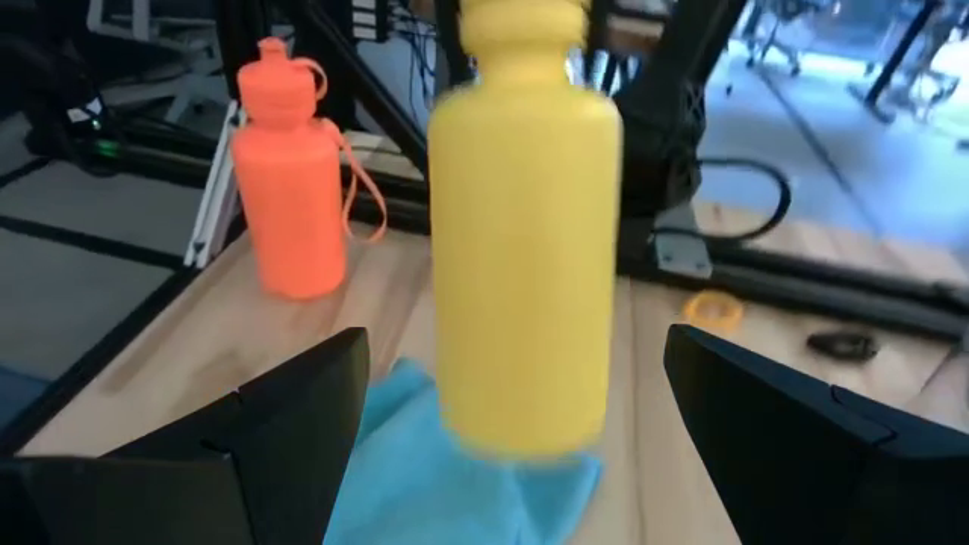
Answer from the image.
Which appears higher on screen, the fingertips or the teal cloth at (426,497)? The fingertips
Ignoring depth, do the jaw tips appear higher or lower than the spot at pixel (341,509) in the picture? Higher
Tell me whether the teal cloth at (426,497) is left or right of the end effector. Left
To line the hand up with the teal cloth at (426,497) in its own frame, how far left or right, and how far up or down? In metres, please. Left by 0.040 m and down by 0.143 m
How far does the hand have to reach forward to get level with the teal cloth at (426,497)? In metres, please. ~0.099 m
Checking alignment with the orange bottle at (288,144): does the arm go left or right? Left
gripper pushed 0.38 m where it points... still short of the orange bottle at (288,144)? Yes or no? No
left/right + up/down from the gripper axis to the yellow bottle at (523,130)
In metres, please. Right by 0.002 m and up by 0.042 m
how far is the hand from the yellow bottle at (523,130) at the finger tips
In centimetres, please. ~7.2 cm
